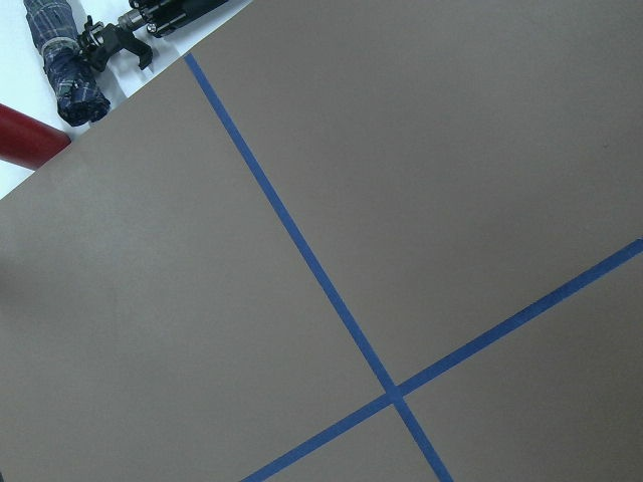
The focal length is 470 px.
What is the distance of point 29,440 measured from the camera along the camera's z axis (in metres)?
0.487

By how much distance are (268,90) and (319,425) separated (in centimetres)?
32.2

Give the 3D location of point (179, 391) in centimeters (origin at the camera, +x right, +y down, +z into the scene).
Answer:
(-13.8, 14.3, 45.2)

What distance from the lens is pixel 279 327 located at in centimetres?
43.4

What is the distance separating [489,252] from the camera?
0.397 meters

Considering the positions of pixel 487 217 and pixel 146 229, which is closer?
pixel 487 217

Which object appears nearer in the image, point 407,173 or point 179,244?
point 407,173

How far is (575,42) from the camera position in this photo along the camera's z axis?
15.69 inches

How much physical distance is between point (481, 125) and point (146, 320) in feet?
1.214

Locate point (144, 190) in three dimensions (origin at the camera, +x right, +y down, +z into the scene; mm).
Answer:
(-185, -56, 488)

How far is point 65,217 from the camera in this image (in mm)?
508

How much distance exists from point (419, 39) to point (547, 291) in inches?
9.93

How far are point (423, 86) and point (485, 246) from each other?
0.511 ft

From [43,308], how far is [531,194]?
50.0cm

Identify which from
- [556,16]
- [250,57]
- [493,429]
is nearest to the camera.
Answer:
[493,429]

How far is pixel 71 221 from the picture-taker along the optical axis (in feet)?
1.659

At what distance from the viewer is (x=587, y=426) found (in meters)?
0.364

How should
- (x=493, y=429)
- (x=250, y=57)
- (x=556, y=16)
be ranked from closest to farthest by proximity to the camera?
(x=493, y=429) < (x=556, y=16) < (x=250, y=57)

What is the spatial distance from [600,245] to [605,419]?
0.446ft

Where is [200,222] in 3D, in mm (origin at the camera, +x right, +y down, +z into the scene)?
(-121, -21, 467)

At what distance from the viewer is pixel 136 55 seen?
2.052ft

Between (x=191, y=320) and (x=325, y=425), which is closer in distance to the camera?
(x=325, y=425)

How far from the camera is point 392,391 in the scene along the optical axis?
15.87 inches
